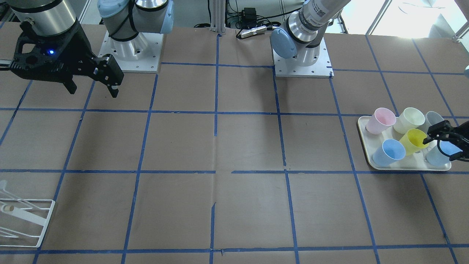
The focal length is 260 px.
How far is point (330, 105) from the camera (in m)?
1.02
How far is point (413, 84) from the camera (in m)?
1.09
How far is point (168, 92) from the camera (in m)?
1.01
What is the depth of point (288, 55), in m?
0.91
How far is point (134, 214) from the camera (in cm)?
77.0
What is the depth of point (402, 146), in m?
0.86
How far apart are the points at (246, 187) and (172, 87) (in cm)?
50.1
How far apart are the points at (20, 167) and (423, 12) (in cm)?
372.7
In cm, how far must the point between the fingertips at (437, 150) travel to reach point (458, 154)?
5.1
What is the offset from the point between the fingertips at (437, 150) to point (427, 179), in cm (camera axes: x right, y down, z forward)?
3.2, 10.5, 8.2
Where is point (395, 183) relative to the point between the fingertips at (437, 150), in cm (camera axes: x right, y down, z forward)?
-8.5, 11.6, 7.2
